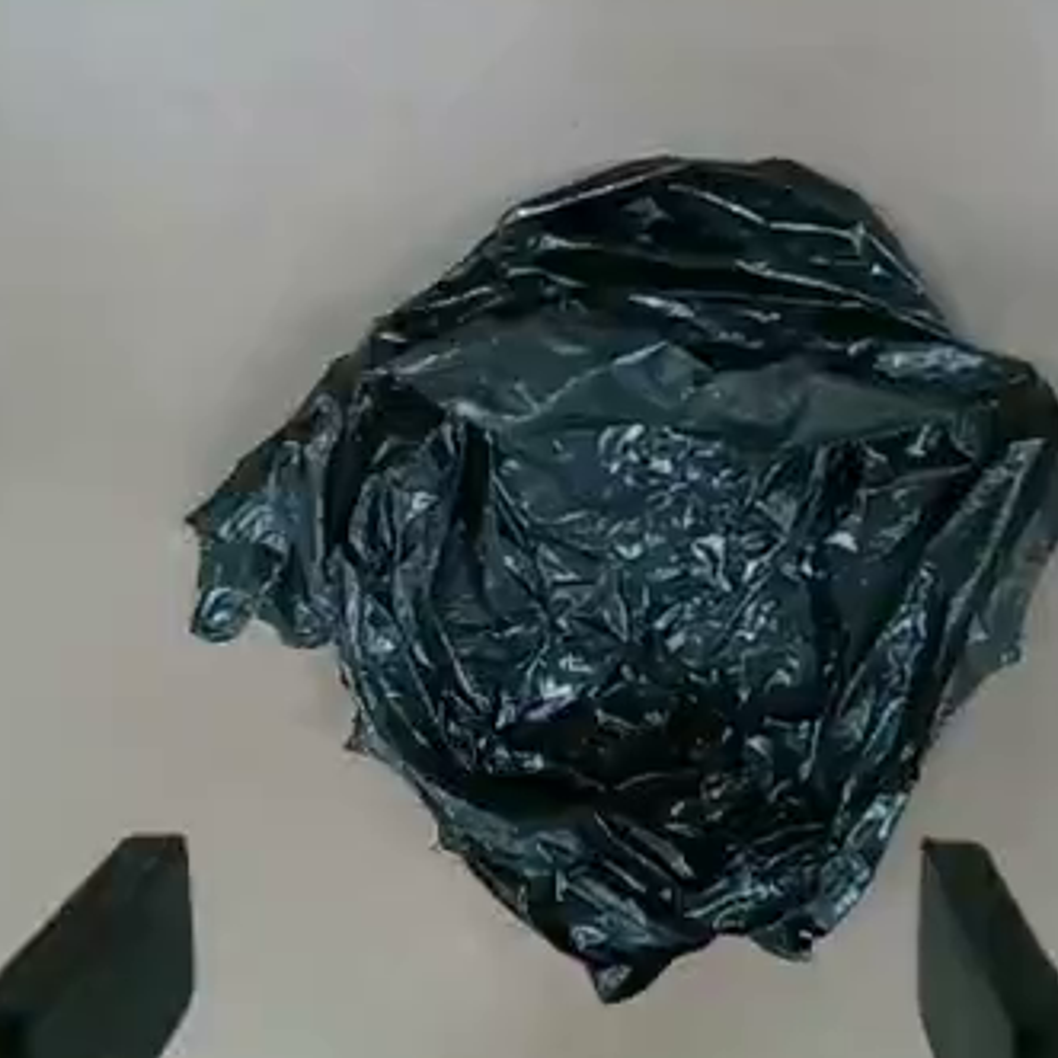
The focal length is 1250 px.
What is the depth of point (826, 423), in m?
0.489
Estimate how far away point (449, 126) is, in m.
0.559
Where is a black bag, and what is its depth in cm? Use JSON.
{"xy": [663, 522], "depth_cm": 59.9}
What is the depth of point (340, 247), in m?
0.575
